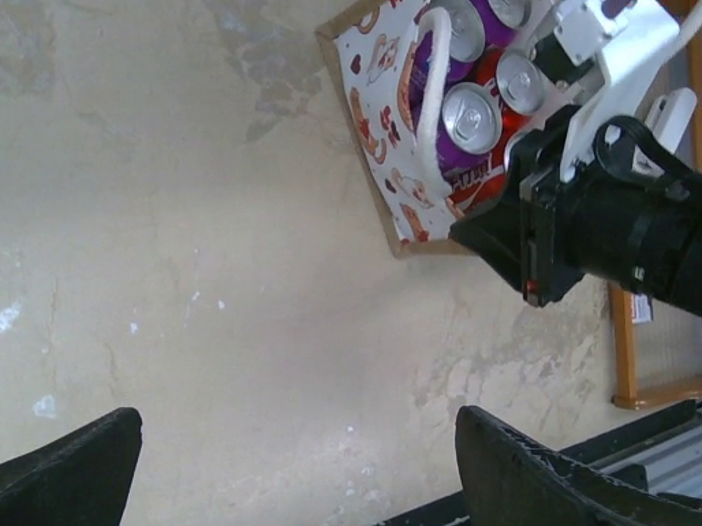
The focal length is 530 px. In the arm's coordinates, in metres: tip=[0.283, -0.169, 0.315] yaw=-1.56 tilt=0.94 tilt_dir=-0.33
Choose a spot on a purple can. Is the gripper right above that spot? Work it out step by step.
Purple can: pixel (470, 126)
Going straight down, the gripper lands at: (155, 370)
Offset right in the picture ≈ 0.214 m
Offset up in the picture ≈ 0.189 m
Picture right, in the arm's axes = (cos(yaw), sin(yaw)) = (cos(-1.56), sin(-1.56)) = (0.011, -1.000)
Picture up, in the arm's axes = (-sin(yaw), cos(yaw)) = (1.000, 0.011)
Move = offset right × picture right + offset up × picture up = 0.214 × (0.011, -1.000) + 0.189 × (1.000, 0.011) = (0.191, -0.212) m
New position = tip + move = (0.283, -0.169) + (0.191, -0.212) = (0.474, -0.381) m
Distance to move = √(0.191² + (-0.212)²) = 0.285 m
Lined up (within 0.02 m)? 0.285 ≥ 0.02, so no
